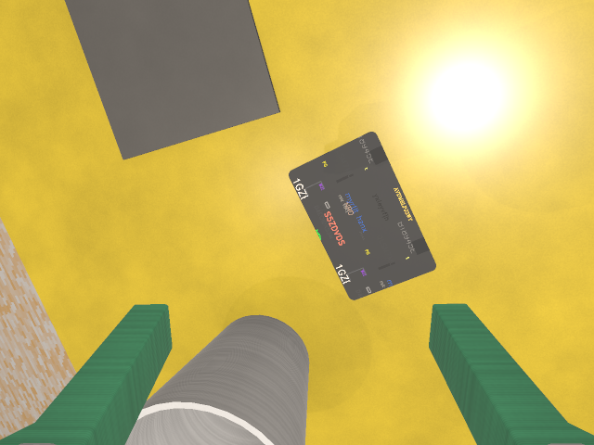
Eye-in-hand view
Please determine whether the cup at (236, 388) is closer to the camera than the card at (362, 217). Yes.
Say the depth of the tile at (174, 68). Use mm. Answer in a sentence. Its depth is about 246 millimeters.
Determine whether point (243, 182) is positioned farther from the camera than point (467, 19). Yes.
